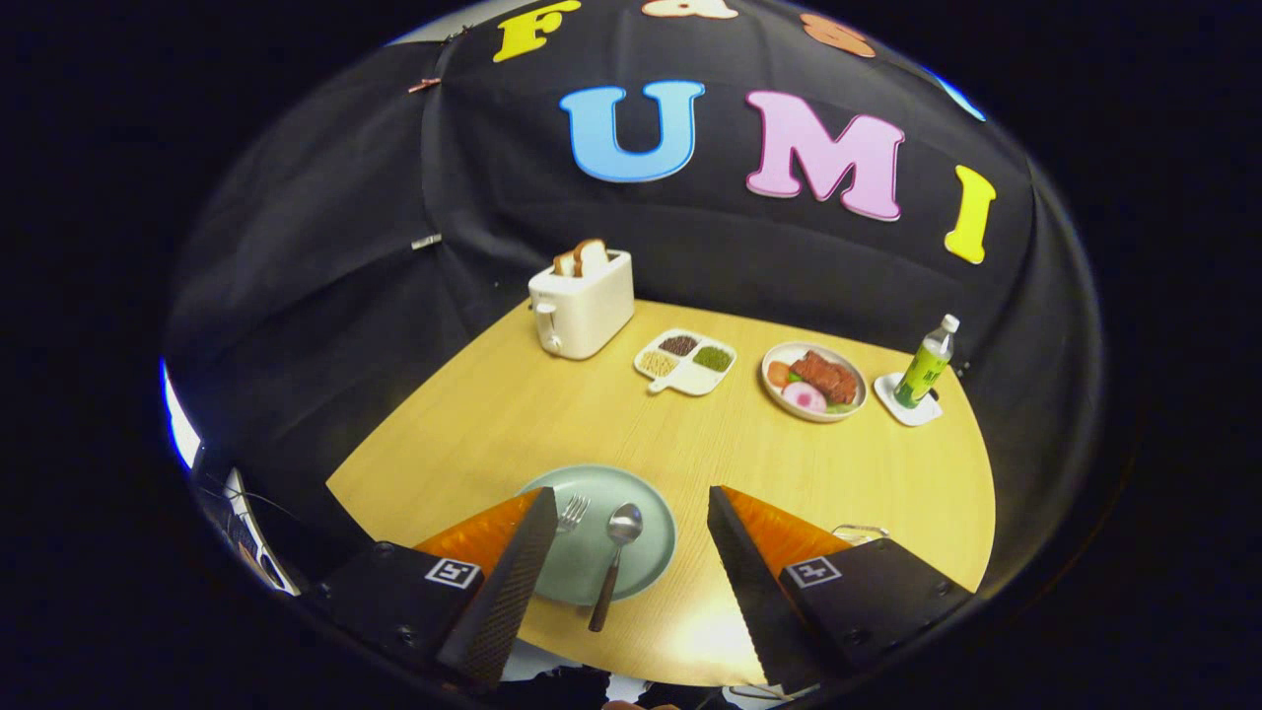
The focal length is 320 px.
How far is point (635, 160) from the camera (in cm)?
58.6
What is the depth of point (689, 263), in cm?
73.8
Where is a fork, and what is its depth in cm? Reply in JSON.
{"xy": [572, 513], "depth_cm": 34.5}
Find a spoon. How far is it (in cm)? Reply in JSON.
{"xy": [618, 552], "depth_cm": 29.9}
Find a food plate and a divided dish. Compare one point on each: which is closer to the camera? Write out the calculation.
Food plate: at (814, 381), depth ≈ 50.8 cm
Divided dish: at (686, 361), depth ≈ 58.2 cm
Comparison: 50.8 < 58.2
Answer: food plate
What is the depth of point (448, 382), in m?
0.570
